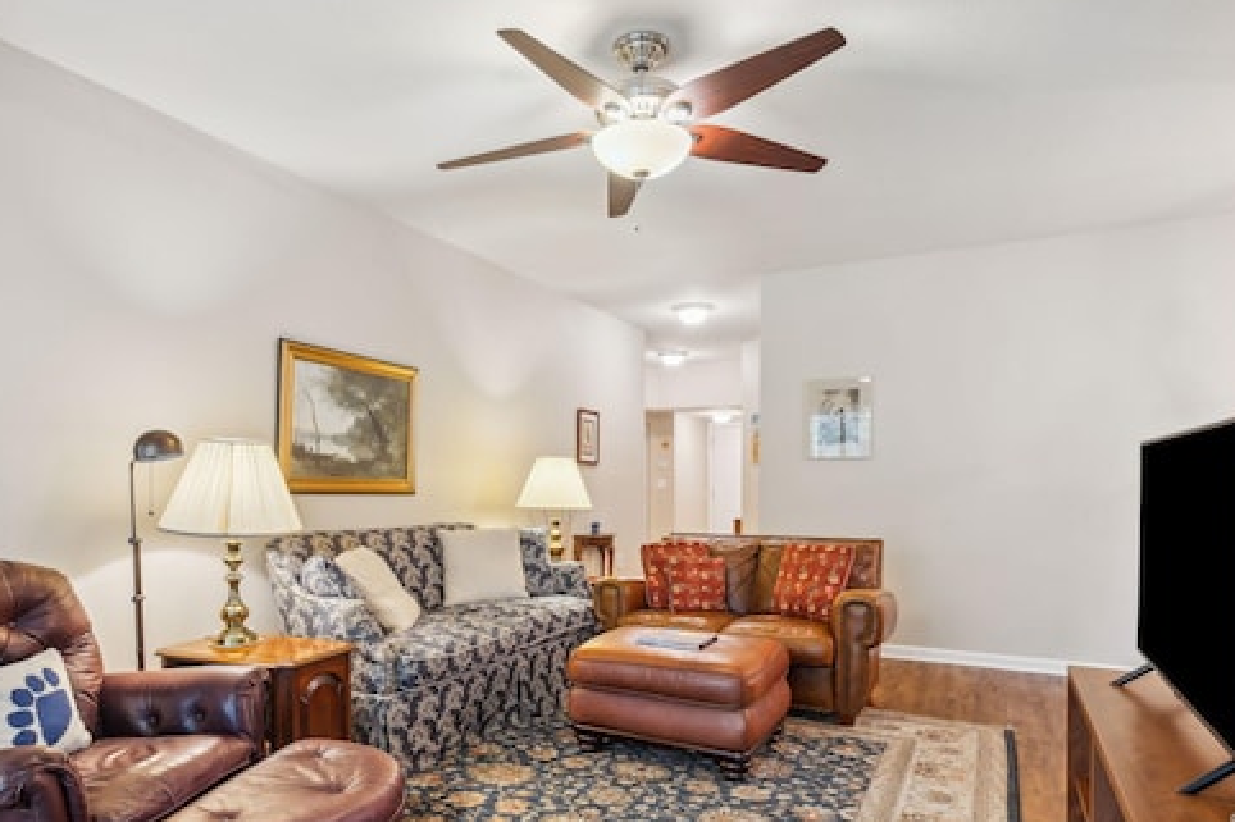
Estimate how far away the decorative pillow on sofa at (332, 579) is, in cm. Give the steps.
Edges: (300, 584), (354, 585)
True size: about 23.3 cm
Size in pixels = sqrt((354 - 300)^2 + (585 - 584)^2) = 54 px
Focal length: about 760 px
Distance = focal length * true size / size in pixels = 760 * 23.3 / 54 = 327.9 cm
